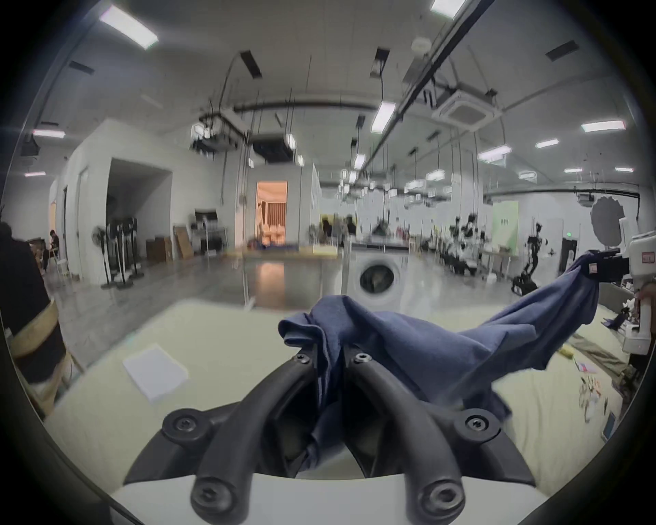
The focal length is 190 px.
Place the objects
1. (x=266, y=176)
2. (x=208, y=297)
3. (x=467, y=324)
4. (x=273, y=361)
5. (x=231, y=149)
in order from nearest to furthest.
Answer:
1. (x=273, y=361)
2. (x=467, y=324)
3. (x=208, y=297)
4. (x=231, y=149)
5. (x=266, y=176)

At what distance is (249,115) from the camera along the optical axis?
16.109 feet

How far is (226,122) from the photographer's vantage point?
11.204 ft

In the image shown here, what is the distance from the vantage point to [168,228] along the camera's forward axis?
145.05 inches

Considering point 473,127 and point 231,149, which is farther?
point 231,149

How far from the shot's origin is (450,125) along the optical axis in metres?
5.184

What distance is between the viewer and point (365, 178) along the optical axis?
7636 millimetres

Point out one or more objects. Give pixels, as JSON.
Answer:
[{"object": "shirt", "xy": [425, 359]}]

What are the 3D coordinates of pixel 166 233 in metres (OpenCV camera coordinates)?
(-4.040, -0.730, 3.696)

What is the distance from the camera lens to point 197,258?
4271 mm

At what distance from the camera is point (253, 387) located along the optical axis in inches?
16.18

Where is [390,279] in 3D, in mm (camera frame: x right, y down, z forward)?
(622, 167, 1885)

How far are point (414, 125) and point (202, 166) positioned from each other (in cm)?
761.1

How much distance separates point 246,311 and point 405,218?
8.127m

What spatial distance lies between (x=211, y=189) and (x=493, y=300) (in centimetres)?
760.2

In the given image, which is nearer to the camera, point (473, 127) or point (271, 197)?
point (473, 127)

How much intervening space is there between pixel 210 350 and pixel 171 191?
5046 mm

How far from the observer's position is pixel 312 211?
6653 millimetres
